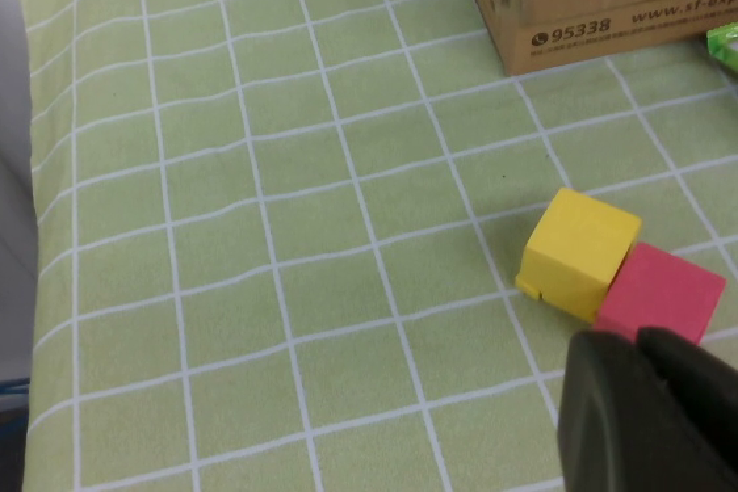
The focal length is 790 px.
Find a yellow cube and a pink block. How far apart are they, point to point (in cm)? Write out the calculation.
Yellow cube: pixel (582, 239), depth ≈ 32.4 cm
Pink block: pixel (657, 289), depth ≈ 30.7 cm
Gap in the image plane ≈ 2.9 cm
Depth gap = 32.4 - 30.7 = 1.7 cm
Straight-line distance = sqrt(gap in the image plane^2 + depth gap^2) = sqrt(2.9^2 + 1.7^2) = 3.4 cm
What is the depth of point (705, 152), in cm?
38.5
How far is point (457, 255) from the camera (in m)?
0.37
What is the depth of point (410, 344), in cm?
34.5
